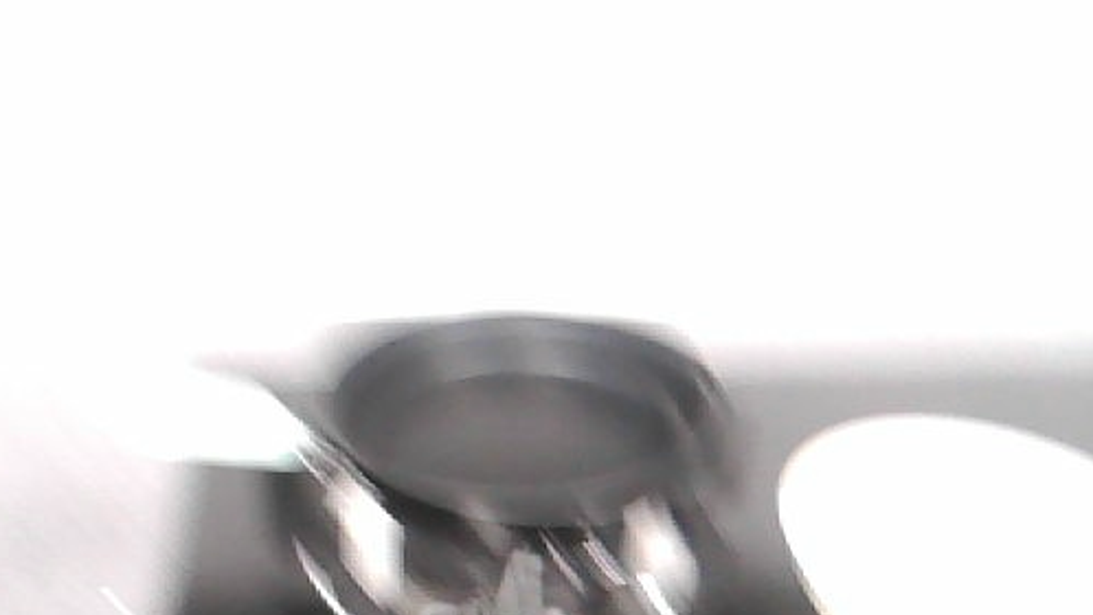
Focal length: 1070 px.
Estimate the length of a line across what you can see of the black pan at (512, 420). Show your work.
True span ≈ 14.9 cm
Opposite edges: (335, 406), (720, 436)
Span in the image = √((720 - 335)² + (436 - 406)²) = 386 px
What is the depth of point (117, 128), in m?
0.63
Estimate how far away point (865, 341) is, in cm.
69.4
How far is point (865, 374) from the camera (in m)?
0.66
